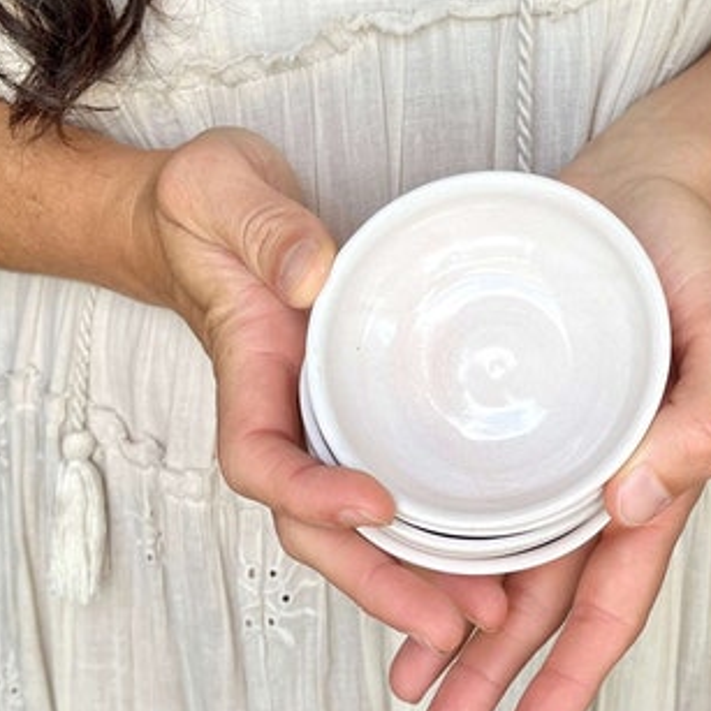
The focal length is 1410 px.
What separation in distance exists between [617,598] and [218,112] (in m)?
0.28

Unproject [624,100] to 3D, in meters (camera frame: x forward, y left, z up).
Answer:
(0.66, -0.13, 0.12)

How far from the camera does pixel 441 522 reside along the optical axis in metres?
0.50

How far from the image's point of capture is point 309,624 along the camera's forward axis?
2.20ft

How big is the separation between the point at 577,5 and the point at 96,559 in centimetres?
34

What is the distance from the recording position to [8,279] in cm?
74

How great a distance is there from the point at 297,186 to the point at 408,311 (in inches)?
3.5

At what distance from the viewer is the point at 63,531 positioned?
686mm

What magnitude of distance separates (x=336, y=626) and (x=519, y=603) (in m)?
0.14

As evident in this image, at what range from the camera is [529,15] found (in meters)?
0.62

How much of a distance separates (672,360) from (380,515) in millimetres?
136

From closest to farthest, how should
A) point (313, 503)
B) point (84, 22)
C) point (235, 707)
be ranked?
point (313, 503) → point (84, 22) → point (235, 707)

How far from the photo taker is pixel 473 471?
0.53m

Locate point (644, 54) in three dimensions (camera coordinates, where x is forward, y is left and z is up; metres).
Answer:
(0.66, -0.13, 0.14)

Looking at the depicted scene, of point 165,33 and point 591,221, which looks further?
point 165,33

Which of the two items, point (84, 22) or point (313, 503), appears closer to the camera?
point (313, 503)

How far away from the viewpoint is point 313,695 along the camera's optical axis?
68 cm

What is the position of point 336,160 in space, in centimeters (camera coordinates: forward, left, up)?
(65, 1, 9)

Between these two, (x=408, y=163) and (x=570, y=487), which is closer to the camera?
(x=570, y=487)

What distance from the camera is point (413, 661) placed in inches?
22.0

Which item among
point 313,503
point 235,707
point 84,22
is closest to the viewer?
point 313,503

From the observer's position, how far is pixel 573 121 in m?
0.65

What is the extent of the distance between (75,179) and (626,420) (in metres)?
0.27
